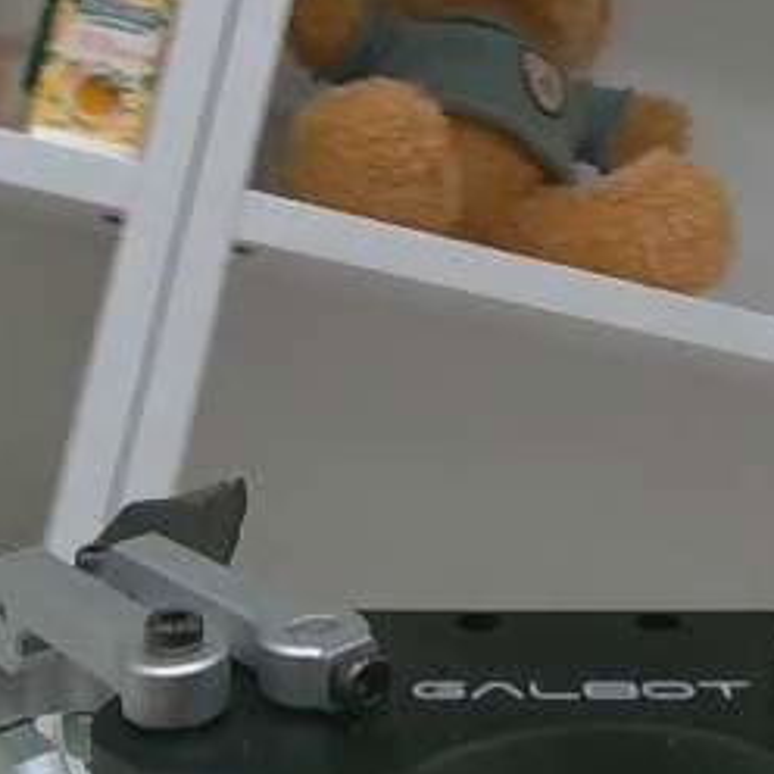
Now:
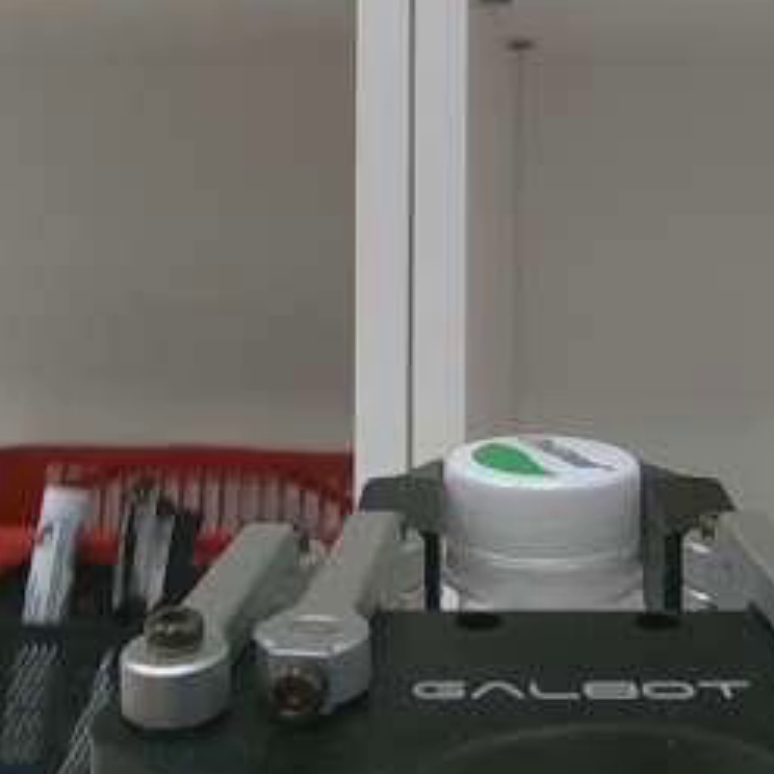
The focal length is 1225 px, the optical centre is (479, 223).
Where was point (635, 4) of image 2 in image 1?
[356, 279]
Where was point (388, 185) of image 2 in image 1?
[109, 422]
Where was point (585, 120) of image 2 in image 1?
[257, 340]
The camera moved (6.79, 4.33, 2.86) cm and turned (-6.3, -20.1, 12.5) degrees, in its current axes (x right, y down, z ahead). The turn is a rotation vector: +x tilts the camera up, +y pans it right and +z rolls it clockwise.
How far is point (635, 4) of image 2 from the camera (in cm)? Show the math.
Match in image 1: (356, 279)
Lens distortion: small
With the camera's turn undone = (356, 279) rotated by (6.3, 20.1, -12.5) degrees = (790, 121)
Disparity in x = 790 − 635 = 155 px
Pixels from centre = 790 − 479 = 311 px
Depth = (focal length × move right − pixels from centre × move ahead) ÷ disparity = (1225 × 6.79 − 311 × 2.86) ÷ 155 = (8317.75 − 889.46) ÷ 155 = 7428.29 ÷ 155 = 47.9 cm
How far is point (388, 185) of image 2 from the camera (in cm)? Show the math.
Match in image 1: (109, 422)
Lens distortion: small
With the camera's turn undone = (109, 422) rotated by (6.3, 20.1, -12.5) degrees = (583, 306)
Disparity in x = 583 − 388 = 195 px
Pixels from centre = 583 − 479 = 104 px
Depth = (focal length × move right − pixels from centre × move ahead) ÷ disparity = (1225 × 6.79 − 104 × 2.86) ÷ 195 = (8317.75 − 297.44) ÷ 195 = 8020.31 ÷ 195 = 41.1 cm
